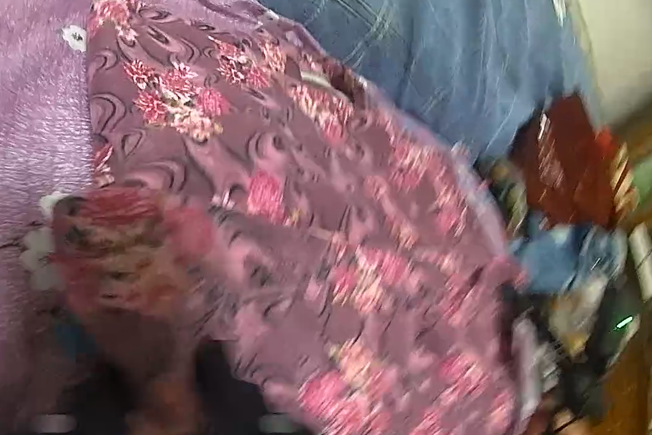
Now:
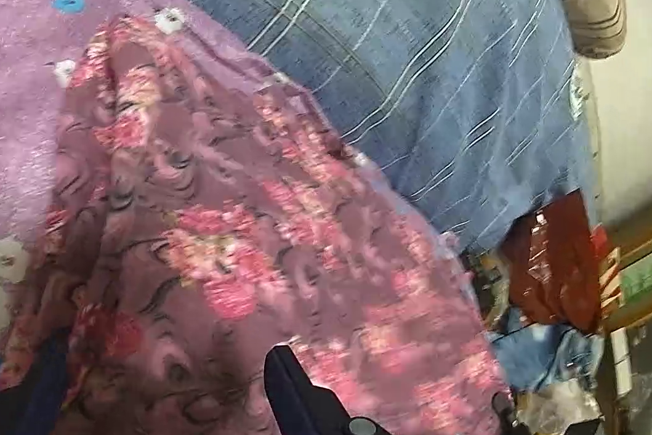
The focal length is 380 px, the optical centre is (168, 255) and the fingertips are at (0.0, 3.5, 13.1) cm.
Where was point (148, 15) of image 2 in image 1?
out of view
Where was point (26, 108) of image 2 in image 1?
[45, 73]
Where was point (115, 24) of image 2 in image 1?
out of view
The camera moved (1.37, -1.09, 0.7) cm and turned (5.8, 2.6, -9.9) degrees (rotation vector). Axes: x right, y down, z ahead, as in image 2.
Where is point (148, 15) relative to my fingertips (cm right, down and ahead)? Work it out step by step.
In image 1: out of view, so can't triangulate
Depth by eye ≈ 22.5 cm
Right of the camera ≈ -1.4 cm
Down from the camera ≈ -16.6 cm
Offset = (right, down, depth) - fingertips = (-1.4, -16.6, 22.5) - (0.0, 3.5, 13.1) = (-1.4, -20.1, 9.4) cm
Would the fingertips close on that exact spot? no
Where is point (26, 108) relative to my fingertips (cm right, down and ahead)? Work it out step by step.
In image 1: (45, 73)
Lens distortion: too large to triangulate
Depth by eye ≈ 15.1 cm
Right of the camera ≈ -6.3 cm
Down from the camera ≈ -6.5 cm
Offset = (right, down, depth) - fingertips = (-6.3, -6.5, 15.1) - (0.0, 3.5, 13.1) = (-6.3, -10.0, 2.0) cm
Would the fingertips close on that exact spot? no
